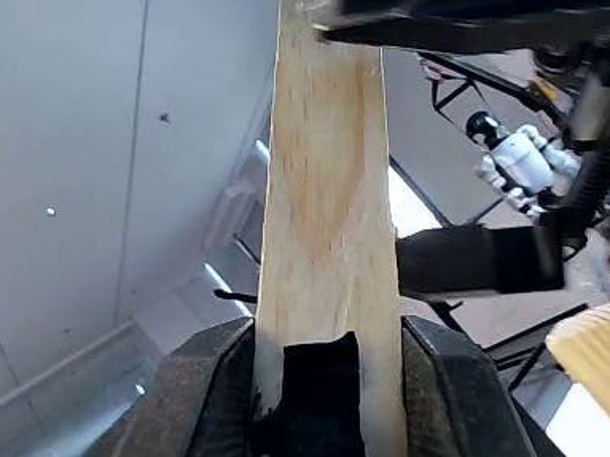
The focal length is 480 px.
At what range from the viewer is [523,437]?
5.7cm

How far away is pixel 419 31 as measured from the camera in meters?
0.12

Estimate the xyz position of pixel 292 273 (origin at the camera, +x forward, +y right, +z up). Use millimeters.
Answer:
(98, -3, -9)

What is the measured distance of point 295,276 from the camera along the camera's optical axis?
3.84 inches

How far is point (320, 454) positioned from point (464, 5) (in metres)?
0.09

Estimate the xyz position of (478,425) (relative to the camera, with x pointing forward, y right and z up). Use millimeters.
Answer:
(58, 22, -25)

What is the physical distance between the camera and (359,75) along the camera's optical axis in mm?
122

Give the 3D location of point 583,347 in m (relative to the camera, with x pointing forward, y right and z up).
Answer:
(0.185, 0.114, -0.048)

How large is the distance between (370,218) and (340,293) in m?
0.02

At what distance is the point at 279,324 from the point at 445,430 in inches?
1.60

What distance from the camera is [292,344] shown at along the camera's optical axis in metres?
0.09

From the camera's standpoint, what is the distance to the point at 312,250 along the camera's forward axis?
0.10 meters

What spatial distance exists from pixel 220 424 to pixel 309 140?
69 mm

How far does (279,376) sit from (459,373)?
0.03m

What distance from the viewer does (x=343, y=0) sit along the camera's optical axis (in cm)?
12.5

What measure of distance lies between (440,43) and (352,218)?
47 mm

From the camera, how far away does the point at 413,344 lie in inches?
3.17

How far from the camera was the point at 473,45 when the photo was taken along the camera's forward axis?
0.352ft
